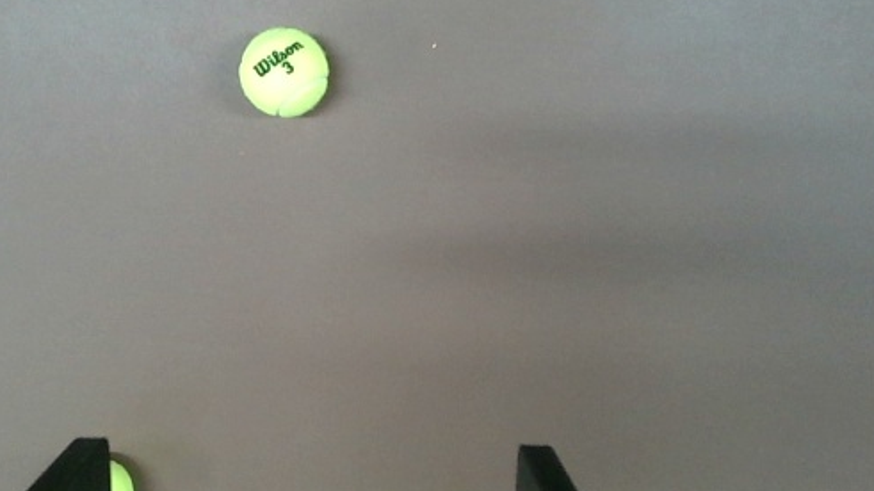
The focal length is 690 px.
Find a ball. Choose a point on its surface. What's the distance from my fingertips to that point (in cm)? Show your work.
Where the fingertips would meet: at (314, 483), depth ≈ 16.4 cm
Ball: at (283, 72), depth ≈ 51.4 cm
Ahead = object depth - fingertip depth = 51.4 - 16.4 = 35.0 cm
Right of the fingertips ≈ -4.5 cm
Down from the fingertips ≈ -17.5 cm
Total distance = sqrt(ahead^2 + right^2 + down^2) = sqrt(35.0^2 + (-4.5)^2 + (-17.5)^2) = 39.4 cm
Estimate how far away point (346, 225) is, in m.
0.600
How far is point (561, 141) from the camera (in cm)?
58.4
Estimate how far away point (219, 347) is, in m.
0.626
